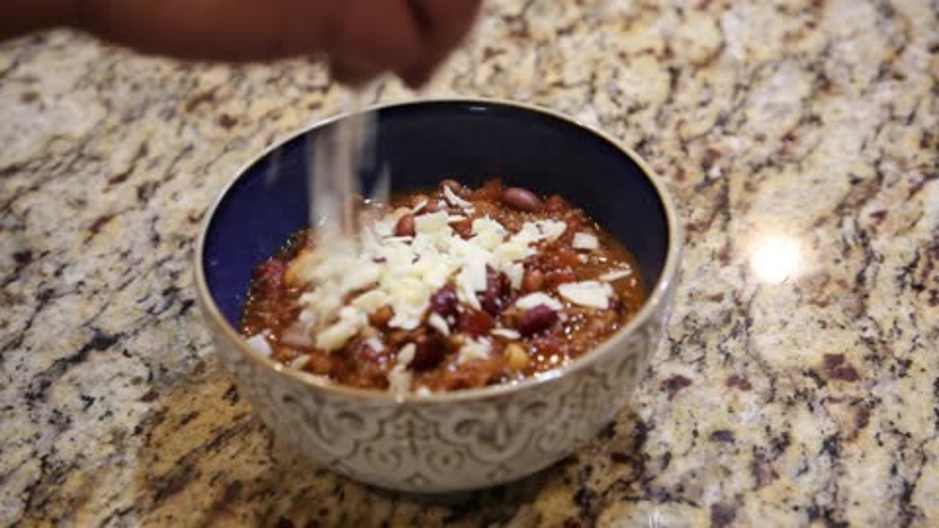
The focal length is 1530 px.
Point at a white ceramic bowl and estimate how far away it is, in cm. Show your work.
Position in the image: (474, 413)
Edge pixels: (231, 370), (677, 225)
Apparent span = √((677 - 231)² + (370 - 225)²) = 469 px
Actual span ≈ 14.1 cm
Distance = focal length · actual span / apparent span = 1530 · 14.1 / 469 = 46.0 cm
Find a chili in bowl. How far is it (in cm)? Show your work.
Position in the image: (447, 296)
Edge pixels: (216, 339), (677, 253)
Apparent span = √((677 - 216)² + (339 - 253)²) = 469 px
Actual span ≈ 15.1 cm
Distance = focal length · actual span / apparent span = 1530 · 15.1 / 469 = 49.3 cm
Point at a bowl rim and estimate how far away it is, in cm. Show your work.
Position in the image: (476, 392)
Edge pixels: (198, 294), (679, 255)
Apparent span = √((679 - 198)² + (294 - 255)²) = 483 px
Actual span ≈ 14.6 cm
Distance = focal length · actual span / apparent span = 1530 · 14.6 / 483 = 46.2 cm
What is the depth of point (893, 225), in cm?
59.3
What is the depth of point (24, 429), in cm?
52.3
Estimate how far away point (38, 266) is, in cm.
59.9
